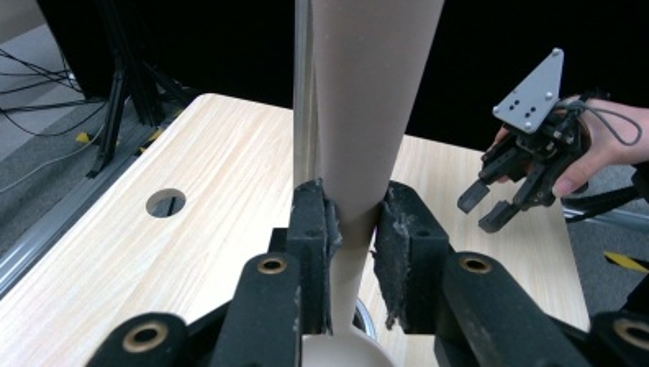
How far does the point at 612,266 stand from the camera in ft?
3.960

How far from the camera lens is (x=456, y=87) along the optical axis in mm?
1083

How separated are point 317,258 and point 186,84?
152.7 centimetres

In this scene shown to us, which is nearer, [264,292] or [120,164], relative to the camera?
[264,292]

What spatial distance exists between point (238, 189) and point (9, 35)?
1455 mm

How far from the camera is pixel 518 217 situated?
0.490 m

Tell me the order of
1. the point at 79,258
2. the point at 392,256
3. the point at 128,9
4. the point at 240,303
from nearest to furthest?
the point at 240,303, the point at 392,256, the point at 79,258, the point at 128,9

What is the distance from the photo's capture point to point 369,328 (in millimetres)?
362

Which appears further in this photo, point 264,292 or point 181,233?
point 181,233

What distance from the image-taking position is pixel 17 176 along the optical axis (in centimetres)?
129.0

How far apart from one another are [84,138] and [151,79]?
0.374 m

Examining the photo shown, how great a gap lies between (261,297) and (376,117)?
4.2 cm

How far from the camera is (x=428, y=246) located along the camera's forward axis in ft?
0.251

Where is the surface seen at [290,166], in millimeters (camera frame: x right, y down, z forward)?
(-49, -25, 524)

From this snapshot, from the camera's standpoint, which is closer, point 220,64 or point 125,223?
point 125,223

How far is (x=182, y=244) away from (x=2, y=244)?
1.091 m

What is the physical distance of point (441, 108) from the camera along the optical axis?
1.145 metres

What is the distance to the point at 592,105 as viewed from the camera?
350 millimetres

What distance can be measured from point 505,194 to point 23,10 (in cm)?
175.7

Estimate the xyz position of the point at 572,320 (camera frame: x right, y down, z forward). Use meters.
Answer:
(0.275, 0.152, 0.392)

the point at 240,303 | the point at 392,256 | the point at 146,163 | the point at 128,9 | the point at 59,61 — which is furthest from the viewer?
the point at 59,61

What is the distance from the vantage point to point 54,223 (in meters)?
1.145

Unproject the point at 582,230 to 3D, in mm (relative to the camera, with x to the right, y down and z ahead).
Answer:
(947, 171, 1299)
